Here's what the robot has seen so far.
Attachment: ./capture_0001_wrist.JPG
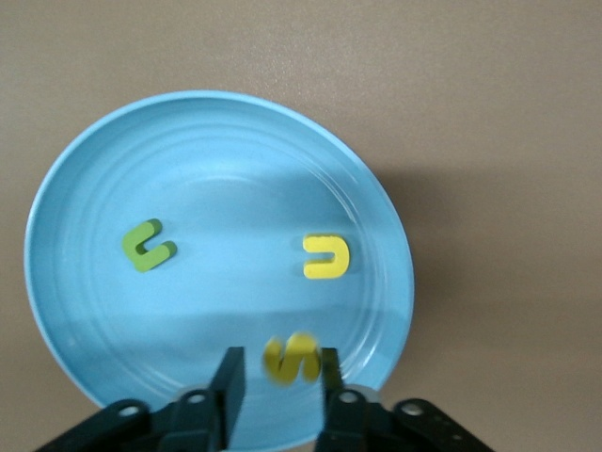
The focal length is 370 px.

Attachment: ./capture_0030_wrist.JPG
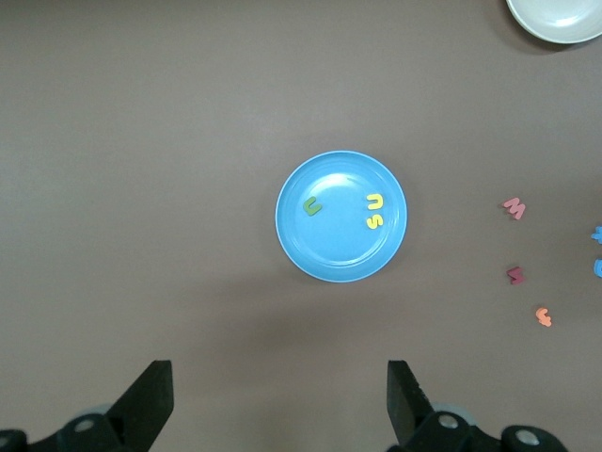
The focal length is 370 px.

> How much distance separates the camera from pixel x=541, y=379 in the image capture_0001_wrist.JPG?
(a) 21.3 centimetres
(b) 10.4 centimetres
a
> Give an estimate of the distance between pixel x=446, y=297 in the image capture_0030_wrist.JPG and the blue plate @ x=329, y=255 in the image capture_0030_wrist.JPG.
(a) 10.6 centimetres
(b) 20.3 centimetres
b
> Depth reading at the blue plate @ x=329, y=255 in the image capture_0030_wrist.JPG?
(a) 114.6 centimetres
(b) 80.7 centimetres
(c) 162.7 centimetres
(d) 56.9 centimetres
d
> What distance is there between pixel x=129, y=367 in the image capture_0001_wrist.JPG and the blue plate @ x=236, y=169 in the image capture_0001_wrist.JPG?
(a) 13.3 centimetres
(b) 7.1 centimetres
a
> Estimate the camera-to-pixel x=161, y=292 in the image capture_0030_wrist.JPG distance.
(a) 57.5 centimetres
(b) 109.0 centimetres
a
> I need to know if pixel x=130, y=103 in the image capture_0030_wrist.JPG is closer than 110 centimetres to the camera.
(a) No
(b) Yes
b
